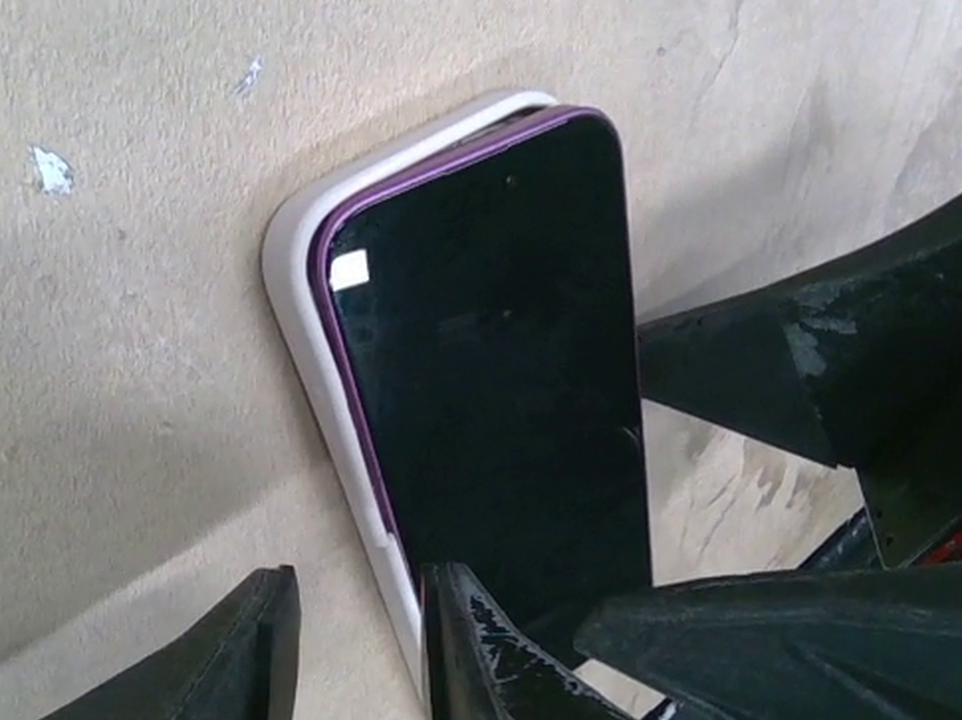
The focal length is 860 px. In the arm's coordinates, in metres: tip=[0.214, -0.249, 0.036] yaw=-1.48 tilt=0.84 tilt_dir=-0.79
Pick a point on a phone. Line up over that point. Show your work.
Phone: at (473, 286)
Spot straight below the gripper: (268, 525)
Offset right in the image ≈ 0.041 m
Offset up in the image ≈ 0.045 m
Image right, in the arm's axes = (cos(yaw), sin(yaw)) = (cos(-1.48), sin(-1.48)) = (0.091, -0.996)
Image up, in the arm's axes = (-sin(yaw), cos(yaw)) = (0.996, 0.091)
Move = offset right * image right + offset up * image up = 0.041 * (0.091, -0.996) + 0.045 * (0.996, 0.091) = (0.049, -0.037) m
New position = tip + move = (0.214, -0.249) + (0.049, -0.037) = (0.263, -0.286) m
Distance to move = sqrt(0.049^2 + (-0.037)^2) = 0.061 m
Lined up before the move (within 0.02 m)? 0.061 >= 0.02, so no
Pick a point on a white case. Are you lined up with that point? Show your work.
White case: at (292, 231)
Spot straight below the gripper: (268, 525)
Offset right in the image ≈ 0.003 m
Offset up in the image ≈ 0.058 m
Image right, in the arm's axes = (cos(yaw), sin(yaw)) = (cos(-1.48), sin(-1.48)) = (0.091, -0.996)
Image up, in the arm's axes = (-sin(yaw), cos(yaw)) = (0.996, 0.091)
Move = offset right * image right + offset up * image up = 0.003 * (0.091, -0.996) + 0.058 * (0.996, 0.091) = (0.058, 0.002) m
New position = tip + move = (0.214, -0.249) + (0.058, 0.002) = (0.272, -0.247) m
Distance to move = sqrt(0.058^2 + 0.002^2) = 0.058 m
Lined up (within 0.02 m)? 0.058 >= 0.02, so no
